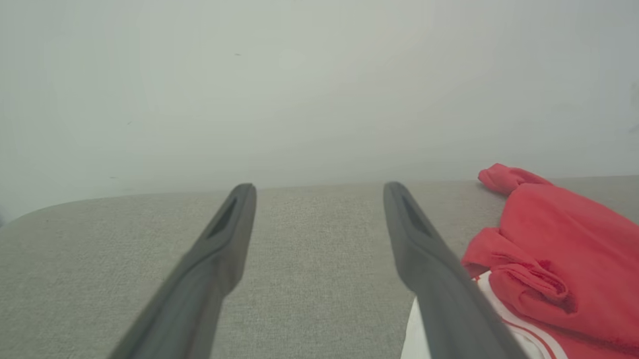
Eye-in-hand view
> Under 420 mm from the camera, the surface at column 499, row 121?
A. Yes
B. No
B
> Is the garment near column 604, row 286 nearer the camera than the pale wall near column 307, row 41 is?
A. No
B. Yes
B
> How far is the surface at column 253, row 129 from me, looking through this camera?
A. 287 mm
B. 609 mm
B
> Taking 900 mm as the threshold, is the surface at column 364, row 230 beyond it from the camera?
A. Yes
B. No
B
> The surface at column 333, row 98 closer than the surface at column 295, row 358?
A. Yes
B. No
B
